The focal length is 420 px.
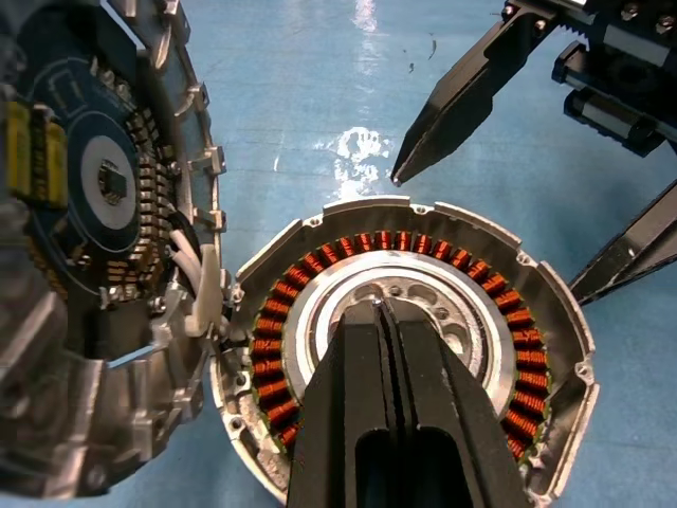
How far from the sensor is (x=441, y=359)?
0.235ft

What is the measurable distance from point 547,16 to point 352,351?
11.9 centimetres

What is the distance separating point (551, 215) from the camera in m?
0.180

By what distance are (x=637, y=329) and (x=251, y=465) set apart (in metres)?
0.138

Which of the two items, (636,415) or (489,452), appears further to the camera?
(636,415)

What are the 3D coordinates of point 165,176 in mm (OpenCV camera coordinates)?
(-41, -20, 98)

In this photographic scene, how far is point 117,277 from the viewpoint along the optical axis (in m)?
0.082

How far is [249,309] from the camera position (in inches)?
4.70

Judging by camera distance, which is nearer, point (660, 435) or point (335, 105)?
point (660, 435)

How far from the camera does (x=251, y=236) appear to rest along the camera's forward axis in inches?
6.68

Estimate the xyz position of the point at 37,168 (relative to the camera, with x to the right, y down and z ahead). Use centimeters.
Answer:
(-4.6, -1.4, 6.2)

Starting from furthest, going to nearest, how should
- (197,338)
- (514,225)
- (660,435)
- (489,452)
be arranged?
(514,225) → (660,435) → (197,338) → (489,452)

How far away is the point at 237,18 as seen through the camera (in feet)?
0.948

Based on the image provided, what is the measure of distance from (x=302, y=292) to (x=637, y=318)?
12.3 cm

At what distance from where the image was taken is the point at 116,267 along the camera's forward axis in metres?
0.082

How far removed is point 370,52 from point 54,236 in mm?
245

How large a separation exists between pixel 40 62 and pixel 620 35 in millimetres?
137

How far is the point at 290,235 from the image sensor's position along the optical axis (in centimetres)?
12.7

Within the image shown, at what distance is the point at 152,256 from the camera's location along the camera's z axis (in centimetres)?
9.1

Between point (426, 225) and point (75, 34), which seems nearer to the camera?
point (75, 34)

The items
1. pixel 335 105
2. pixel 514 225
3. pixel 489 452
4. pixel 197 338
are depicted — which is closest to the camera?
pixel 489 452

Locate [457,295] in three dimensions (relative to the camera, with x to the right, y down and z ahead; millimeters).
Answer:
(33, 10, 117)

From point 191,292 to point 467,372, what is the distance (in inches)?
2.41
